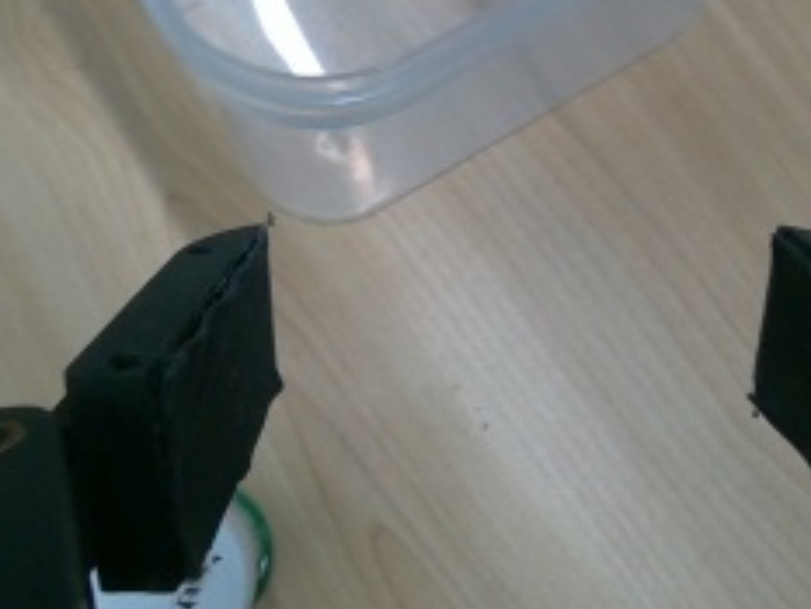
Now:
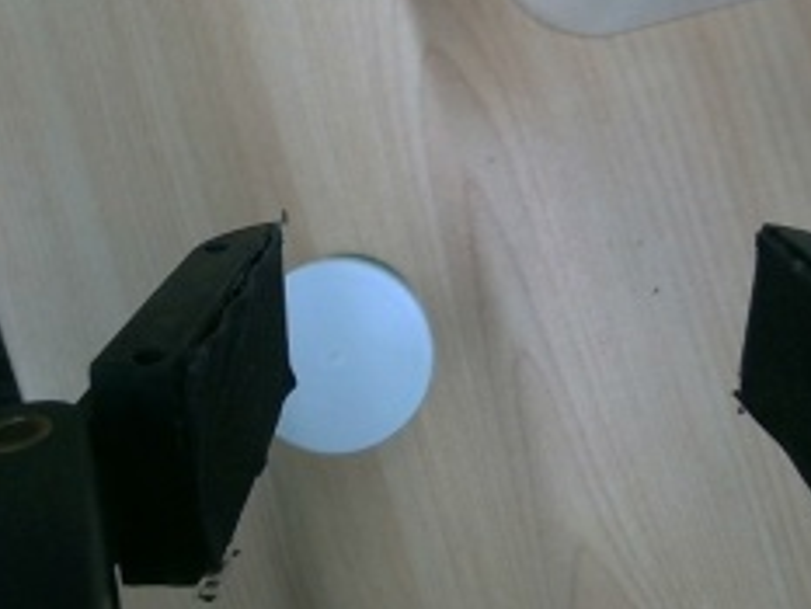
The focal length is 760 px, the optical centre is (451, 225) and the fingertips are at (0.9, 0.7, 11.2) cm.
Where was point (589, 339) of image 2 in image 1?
[437, 492]
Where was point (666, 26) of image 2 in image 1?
[420, 191]
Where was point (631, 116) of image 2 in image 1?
[412, 276]
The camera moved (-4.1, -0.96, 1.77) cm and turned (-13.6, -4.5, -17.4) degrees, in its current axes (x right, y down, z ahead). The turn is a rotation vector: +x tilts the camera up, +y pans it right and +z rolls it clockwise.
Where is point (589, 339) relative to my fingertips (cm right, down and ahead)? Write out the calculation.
Same point in image 1: (437, 492)
Lens distortion: small
Without the rotation = (437, 492) rotated by (13.6, 4.5, 17.4) degrees = (447, 297)
Disparity in x = 447 − 589 = -142 px
Pixels from centre = 447 − 451 = -4 px
Depth = (focal length × move right − pixels from centre × move ahead) / disparity = (760 × (-4.1) − (-4) × 1.77) / (-142) = (-3116 − (-7.08)) / (-142) = -3108.92 / (-142) = 21.9 cm
Right of the camera = (x − centre x) × depth / focal length = (589 − 451) × 21.9 / 760 = 4.0 cm
Down from the camera = (y − centre y) × depth / focal length = (339 − 225) × 21.9 / 760 = 3.3 cm
From the fingertips = (right, down, depth) − fingertips = (4.0, 3.3, 21.9) − (0.9, 0.7, 11.2) = (3.1, 2.6, 10.7) cm
Between the fingers? no
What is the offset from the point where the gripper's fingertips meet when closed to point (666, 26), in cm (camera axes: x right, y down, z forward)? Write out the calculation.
Same point in image 1: (420, 191)
Lens distortion: small
Without the rotation = (420, 191) rotated by (13.6, 4.5, 17.4) degrees = (519, 9)
Disparity in x = 519 − 666 = -147 px
Pixels from centre = 519 − 451 = 68 px
Depth = (focal length × move right − pixels from centre × move ahead) / disparity = (760 × (-4.1) − 68 × 1.77) / (-147) = (-3116 − 120.36) / (-147) = -3236.36 / (-147) = 22.0 cm
Right of the camera = (x − centre x) × depth / focal length = (666 − 451) × 22.0 / 760 = 6.2 cm
Down from the camera = (y − centre y) × depth / focal length = (26 − 225) × 22.0 / 760 = -5.8 cm
From the fingertips = (right, down, depth) − fingertips = (6.2, -5.8, 22.0) − (0.9, 0.7, 11.2) = (5.3, -6.5, 10.8) cm
Between the fingers? no
